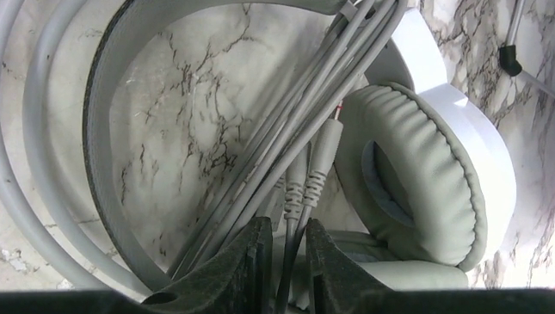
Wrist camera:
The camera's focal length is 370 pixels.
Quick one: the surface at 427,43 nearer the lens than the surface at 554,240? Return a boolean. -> true
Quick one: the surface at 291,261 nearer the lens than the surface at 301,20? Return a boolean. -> true
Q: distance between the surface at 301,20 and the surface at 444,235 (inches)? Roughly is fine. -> 5 inches
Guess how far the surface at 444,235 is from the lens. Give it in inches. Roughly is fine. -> 6 inches
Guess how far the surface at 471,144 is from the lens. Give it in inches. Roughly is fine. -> 6 inches
